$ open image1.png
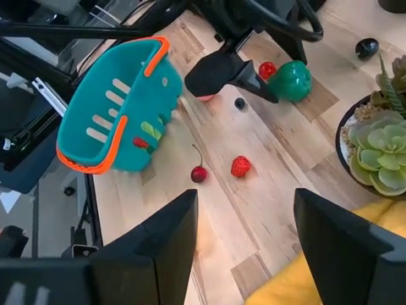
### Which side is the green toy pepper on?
right

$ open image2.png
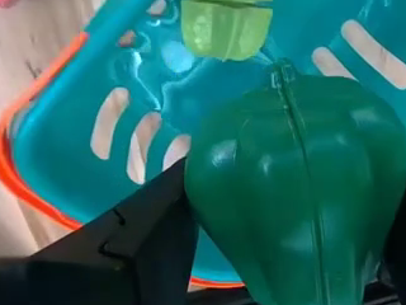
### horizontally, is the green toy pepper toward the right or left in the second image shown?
right

